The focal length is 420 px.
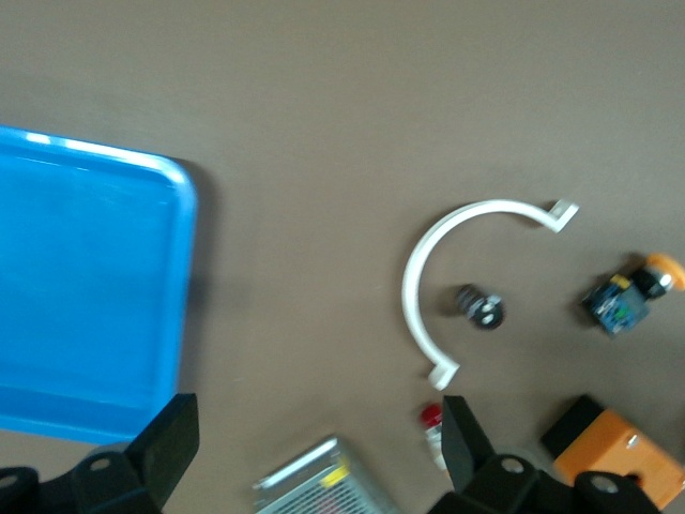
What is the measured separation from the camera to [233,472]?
0.41 meters

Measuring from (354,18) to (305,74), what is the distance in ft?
0.20

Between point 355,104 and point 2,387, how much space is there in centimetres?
41.8

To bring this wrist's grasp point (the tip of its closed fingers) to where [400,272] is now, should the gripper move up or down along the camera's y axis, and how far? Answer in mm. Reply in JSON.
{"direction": "up", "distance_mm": 52}

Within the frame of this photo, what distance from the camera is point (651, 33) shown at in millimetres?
345

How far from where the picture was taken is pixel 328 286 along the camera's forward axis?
0.38 metres

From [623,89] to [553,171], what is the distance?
0.09 m

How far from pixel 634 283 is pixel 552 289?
6.7 centimetres

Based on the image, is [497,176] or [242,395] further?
[242,395]

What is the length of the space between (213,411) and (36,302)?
0.622ft

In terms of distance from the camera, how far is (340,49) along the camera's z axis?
1.124 ft

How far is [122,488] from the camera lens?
9.2 centimetres

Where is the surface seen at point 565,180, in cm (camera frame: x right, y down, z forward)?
(19.5, -7.2, 36.6)

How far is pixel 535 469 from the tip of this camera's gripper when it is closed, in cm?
8.4

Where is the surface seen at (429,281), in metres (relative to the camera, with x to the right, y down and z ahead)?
(0.076, 0.018, 0.379)

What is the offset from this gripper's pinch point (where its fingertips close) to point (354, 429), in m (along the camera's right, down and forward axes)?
(0.019, 0.102, 0.240)

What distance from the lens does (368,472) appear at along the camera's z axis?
413 mm

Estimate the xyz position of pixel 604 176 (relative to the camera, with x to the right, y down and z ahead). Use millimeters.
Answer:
(230, -76, 366)

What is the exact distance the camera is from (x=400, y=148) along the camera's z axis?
0.36 metres

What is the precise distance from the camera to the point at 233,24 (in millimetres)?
338

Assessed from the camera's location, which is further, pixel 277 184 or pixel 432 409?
pixel 432 409

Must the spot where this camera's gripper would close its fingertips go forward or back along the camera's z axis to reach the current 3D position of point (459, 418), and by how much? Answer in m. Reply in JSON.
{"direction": "back", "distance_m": 0.033}

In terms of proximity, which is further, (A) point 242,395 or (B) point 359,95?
(A) point 242,395

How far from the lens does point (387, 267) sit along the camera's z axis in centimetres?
37.7

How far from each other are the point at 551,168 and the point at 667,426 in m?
0.29
